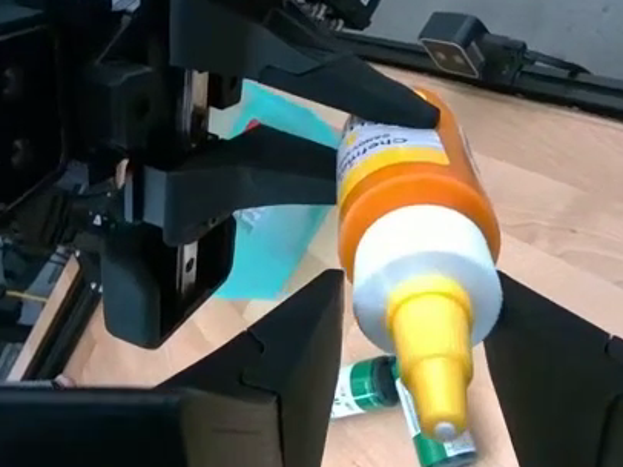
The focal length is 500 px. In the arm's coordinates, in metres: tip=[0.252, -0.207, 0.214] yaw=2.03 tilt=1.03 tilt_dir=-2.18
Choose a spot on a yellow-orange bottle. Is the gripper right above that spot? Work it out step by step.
Yellow-orange bottle: at (418, 225)
Where the gripper would land: (409, 291)
Offset right in the picture ≈ 0.010 m
Offset up in the picture ≈ 0.009 m
Picture right, in the arm's axes = (cos(yaw), sin(yaw)) = (cos(2.03), sin(2.03)) = (-0.443, 0.896)
Picture up, in the arm's axes = (-sin(yaw), cos(yaw)) = (-0.896, -0.443)
Move = offset right × picture right + offset up × picture up = 0.010 × (-0.443, 0.896) + 0.009 × (-0.896, -0.443) = (-0.012, 0.005) m
New position = tip + move = (0.252, -0.207) + (-0.012, 0.005) = (0.240, -0.202) m
Distance to move = √((-0.012)² + 0.005²) = 0.013 m
Lined up (within 0.02 m)? 0.013 < 0.02, so yes
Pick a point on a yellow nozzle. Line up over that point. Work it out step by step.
Yellow nozzle: at (428, 308)
Where the gripper would land: (409, 291)
Offset right in the picture ≈ 0.013 m
Offset up in the picture ≈ -0.010 m
Picture right, in the arm's axes = (cos(yaw), sin(yaw)) = (cos(2.03), sin(2.03)) = (-0.443, 0.896)
Picture up, in the arm's axes = (-sin(yaw), cos(yaw)) = (-0.896, -0.443)
Move = offset right × picture right + offset up × picture up = 0.013 × (-0.443, 0.896) + (-0.010) × (-0.896, -0.443) = (0.003, 0.016) m
New position = tip + move = (0.252, -0.207) + (0.003, 0.016) = (0.255, -0.191) m
Distance to move = √(0.003² + 0.016²) = 0.016 m
Lined up before moving (within 0.02 m)? 0.016 < 0.02, so yes
